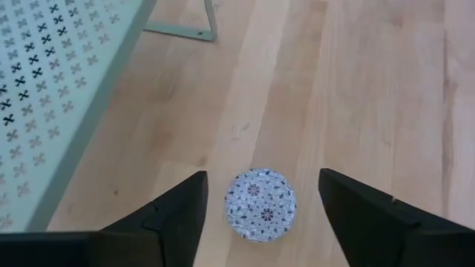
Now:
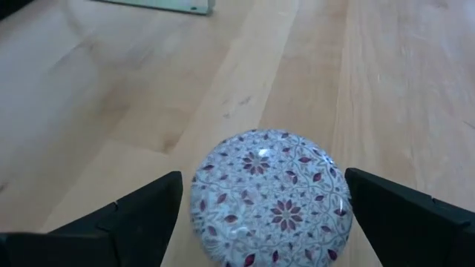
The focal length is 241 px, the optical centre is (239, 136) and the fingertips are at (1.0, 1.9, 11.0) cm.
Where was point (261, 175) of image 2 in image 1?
[256, 196]
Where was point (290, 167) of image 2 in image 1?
[269, 192]
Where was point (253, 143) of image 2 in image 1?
[252, 179]
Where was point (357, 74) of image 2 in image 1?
[322, 100]
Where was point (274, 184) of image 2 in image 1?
[262, 200]
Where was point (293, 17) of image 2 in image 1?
[279, 40]
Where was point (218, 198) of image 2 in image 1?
[237, 208]
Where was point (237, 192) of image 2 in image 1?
[245, 205]
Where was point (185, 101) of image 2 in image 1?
[207, 128]
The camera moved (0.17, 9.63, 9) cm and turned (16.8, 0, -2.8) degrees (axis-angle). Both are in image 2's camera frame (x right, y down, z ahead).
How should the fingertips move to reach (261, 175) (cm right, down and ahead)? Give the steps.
Same point in image 1: (256, 196)
Lens distortion: small
Without the rotation = (256, 196) rotated by (-16.8, 0, 2.8) degrees = (253, 280)
Disparity in y = 280 - 175 = 105 px
Pixels from centre = 280 - 136 = 144 px
Depth = (focal length × move down - pixels from centre × move ahead) / disparity = (241 × 9.63 - 144 × 9) / 105 = (2320.83 - 1296) / 105 = 1024.83 / 105 = 9.8 cm
Right of the camera = (x - centre x) × depth / focal length = (261 - 239) × 9.8 / 241 = 0.9 cm
Down from the camera = (y - centre y) × depth / focal length = (175 - 136) × 9.8 / 241 = 1.6 cm
Offset = (right, down, depth) - fingertips = (0.9, 1.6, 9.8) - (1.0, 1.9, 11.0) = (-0.1, -0.3, -1.2) cm
Between the fingers? yes
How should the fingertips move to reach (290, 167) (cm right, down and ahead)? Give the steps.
Same point in image 1: (269, 192)
Lens distortion: small
Without the rotation = (269, 192) rotated by (-16.8, 0, 2.8) degrees = (268, 276)
Disparity in y = 276 - 167 = 109 px
Pixels from centre = 276 - 136 = 140 px
Depth = (focal length × move down - pixels from centre × move ahead) / disparity = (241 × 9.63 - 140 × 9) / 109 = (2320.83 - 1260) / 109 = 1060.83 / 109 = 9.7 cm
Right of the camera = (x - centre x) × depth / focal length = (290 - 239) × 9.7 / 241 = 2.1 cm
Down from the camera = (y - centre y) × depth / focal length = (167 - 136) × 9.7 / 241 = 1.2 cm
Offset = (right, down, depth) - fingertips = (2.1, 1.2, 9.7) - (1.0, 1.9, 11.0) = (1.1, -0.7, -1.3) cm
Between the fingers? yes
